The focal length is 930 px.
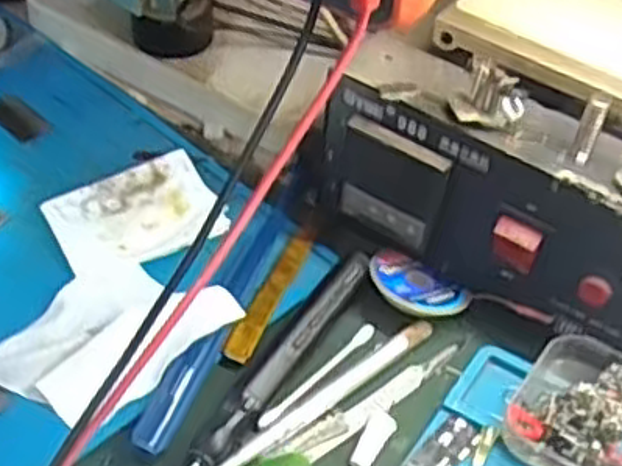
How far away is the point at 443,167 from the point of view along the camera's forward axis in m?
0.376

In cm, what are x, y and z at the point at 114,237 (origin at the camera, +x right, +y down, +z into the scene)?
(-8.8, 0.3, 41.8)

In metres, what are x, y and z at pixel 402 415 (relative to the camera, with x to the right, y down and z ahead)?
(0.037, 0.073, 0.367)

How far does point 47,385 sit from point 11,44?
23.2cm

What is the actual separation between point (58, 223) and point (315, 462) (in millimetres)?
164

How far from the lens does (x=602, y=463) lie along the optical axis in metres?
0.346

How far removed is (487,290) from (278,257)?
0.308 ft

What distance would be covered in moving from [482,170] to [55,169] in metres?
0.211

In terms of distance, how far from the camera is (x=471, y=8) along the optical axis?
390mm

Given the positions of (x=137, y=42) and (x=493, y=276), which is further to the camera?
(x=137, y=42)

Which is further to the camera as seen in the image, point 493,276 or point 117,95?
point 117,95

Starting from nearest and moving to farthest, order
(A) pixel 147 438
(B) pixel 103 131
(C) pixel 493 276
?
(A) pixel 147 438
(C) pixel 493 276
(B) pixel 103 131

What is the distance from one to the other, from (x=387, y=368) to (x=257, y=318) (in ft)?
0.192

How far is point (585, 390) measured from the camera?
0.356 meters

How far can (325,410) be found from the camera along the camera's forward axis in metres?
0.366

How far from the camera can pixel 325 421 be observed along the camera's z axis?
1.190 feet

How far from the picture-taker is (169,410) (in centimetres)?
35.3

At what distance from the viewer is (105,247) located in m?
0.413

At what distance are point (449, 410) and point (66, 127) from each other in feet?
0.795

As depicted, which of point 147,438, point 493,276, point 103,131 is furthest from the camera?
point 103,131

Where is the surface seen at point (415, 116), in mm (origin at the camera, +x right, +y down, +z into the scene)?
(41, -46, 374)

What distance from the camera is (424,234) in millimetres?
397

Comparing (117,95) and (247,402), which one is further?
(117,95)
